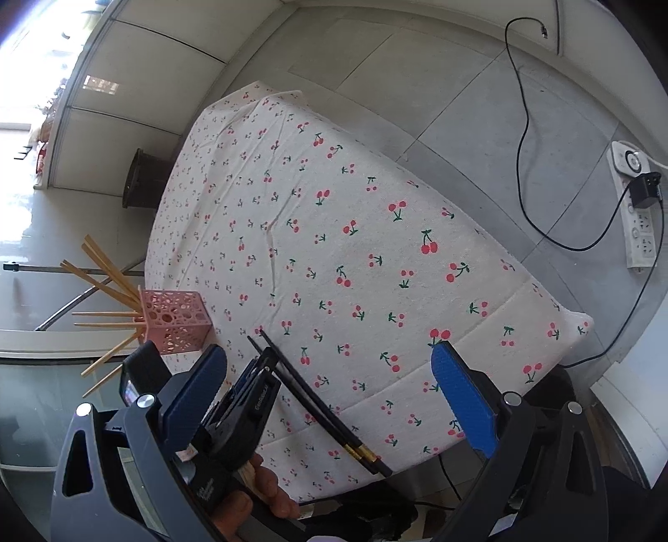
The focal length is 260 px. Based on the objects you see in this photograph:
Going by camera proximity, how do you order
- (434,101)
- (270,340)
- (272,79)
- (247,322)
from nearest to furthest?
(270,340) → (247,322) → (434,101) → (272,79)

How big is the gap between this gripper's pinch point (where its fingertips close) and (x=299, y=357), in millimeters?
120

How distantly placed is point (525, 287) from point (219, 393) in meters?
0.383

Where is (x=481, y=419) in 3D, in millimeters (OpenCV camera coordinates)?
(50, 47, 64)

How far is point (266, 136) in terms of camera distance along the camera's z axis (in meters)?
0.282

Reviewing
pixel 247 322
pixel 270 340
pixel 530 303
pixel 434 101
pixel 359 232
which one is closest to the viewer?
pixel 530 303

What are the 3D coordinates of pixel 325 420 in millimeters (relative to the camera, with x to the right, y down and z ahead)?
(-4, 134, 211)

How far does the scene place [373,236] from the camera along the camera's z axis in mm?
196

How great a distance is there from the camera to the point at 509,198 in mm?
332

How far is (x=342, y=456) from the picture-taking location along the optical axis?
202 mm

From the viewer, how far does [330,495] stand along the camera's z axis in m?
0.209

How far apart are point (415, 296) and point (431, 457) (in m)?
0.134

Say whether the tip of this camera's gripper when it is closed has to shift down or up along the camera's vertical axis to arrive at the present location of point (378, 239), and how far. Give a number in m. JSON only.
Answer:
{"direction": "up", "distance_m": 0.064}

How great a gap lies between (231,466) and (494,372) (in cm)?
17.4

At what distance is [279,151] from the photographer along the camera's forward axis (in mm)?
265

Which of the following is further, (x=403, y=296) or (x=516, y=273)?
(x=403, y=296)

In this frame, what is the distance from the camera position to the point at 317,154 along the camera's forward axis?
0.232 meters

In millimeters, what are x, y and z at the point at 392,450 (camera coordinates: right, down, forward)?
(53, 147, 175)

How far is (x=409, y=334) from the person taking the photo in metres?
0.176

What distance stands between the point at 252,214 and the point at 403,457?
29.5 centimetres

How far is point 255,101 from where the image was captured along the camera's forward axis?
31.4 centimetres

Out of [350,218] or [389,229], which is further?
[350,218]

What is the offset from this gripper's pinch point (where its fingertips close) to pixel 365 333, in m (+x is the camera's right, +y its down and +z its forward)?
(0.027, 0.009, 0.068)

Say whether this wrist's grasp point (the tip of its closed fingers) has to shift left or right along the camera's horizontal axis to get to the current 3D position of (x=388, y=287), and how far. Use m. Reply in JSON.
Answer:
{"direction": "right", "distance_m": 0.042}

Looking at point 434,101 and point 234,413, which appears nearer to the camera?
point 234,413

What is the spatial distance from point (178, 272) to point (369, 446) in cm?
41.1

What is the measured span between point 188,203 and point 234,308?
228mm
